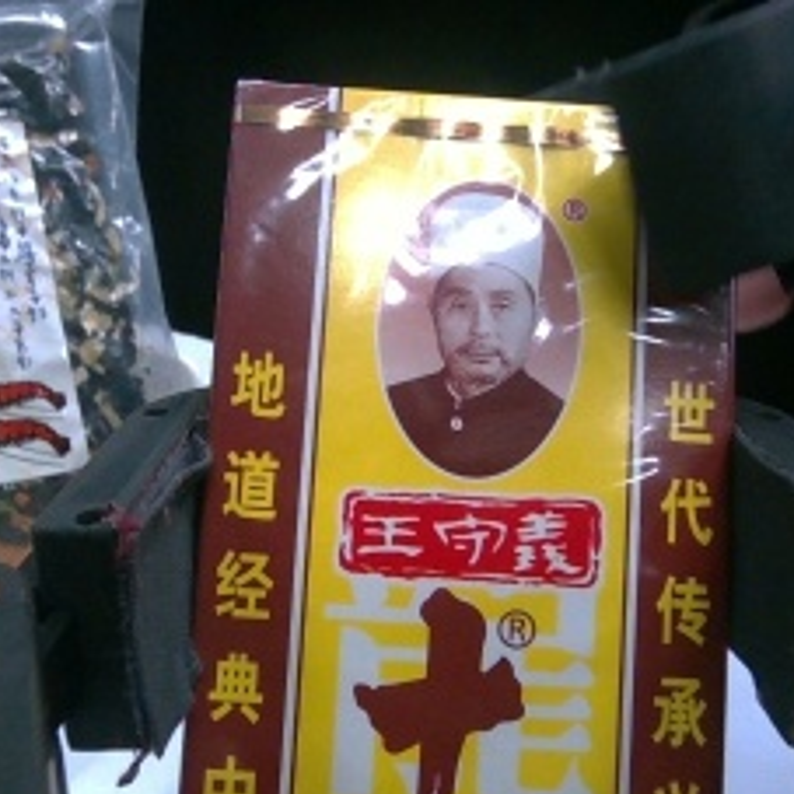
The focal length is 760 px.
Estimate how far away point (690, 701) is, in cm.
7.4
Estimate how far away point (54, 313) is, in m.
0.258
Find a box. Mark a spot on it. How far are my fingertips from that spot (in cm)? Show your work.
Where the fingertips would meet: pixel (450, 463), depth ≈ 11.2 cm
Box: pixel (452, 508), depth ≈ 7.4 cm
Forward = object depth - fingertip depth = 7.4 - 11.2 = -3.8 cm
Right of the fingertips ≈ -0.3 cm
Down from the fingertips ≈ 0.2 cm
Straight-line distance = sqrt(forward^2 + right^2 + down^2) = sqrt((-3.8)^2 + (-0.3)^2 + 0.2^2) = 3.8 cm
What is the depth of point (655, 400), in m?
0.075
